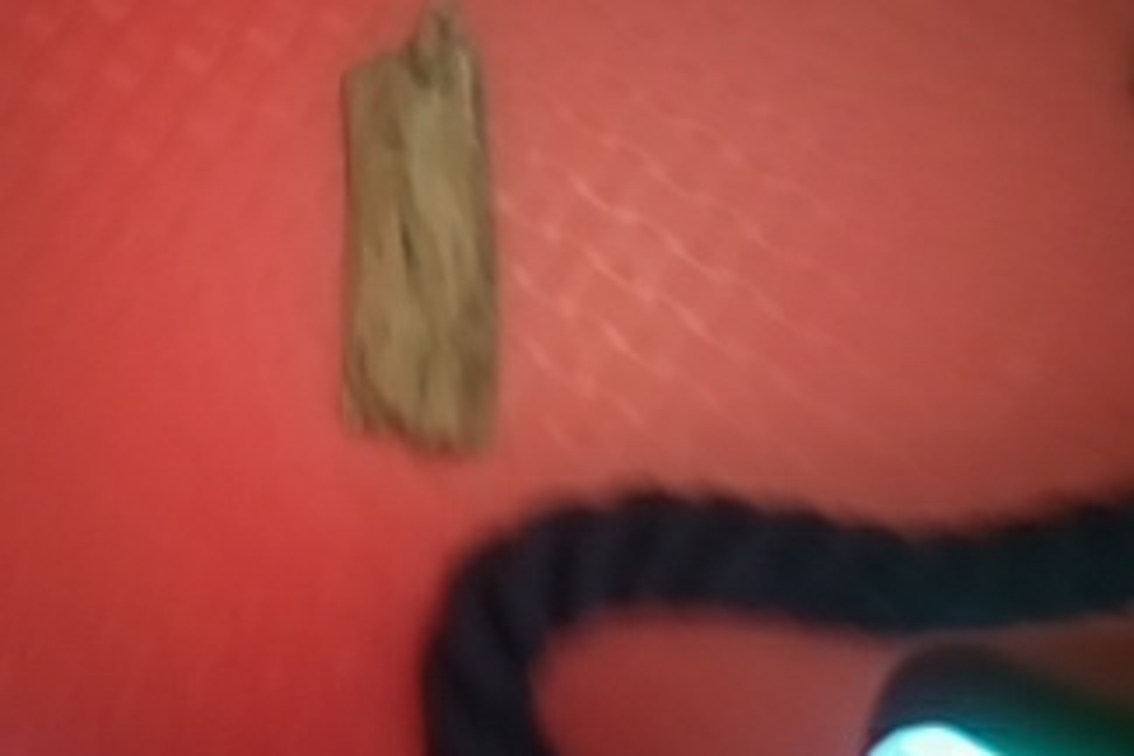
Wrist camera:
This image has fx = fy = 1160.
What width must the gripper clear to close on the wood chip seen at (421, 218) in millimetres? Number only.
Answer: 20
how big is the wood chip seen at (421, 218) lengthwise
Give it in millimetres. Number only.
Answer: 62
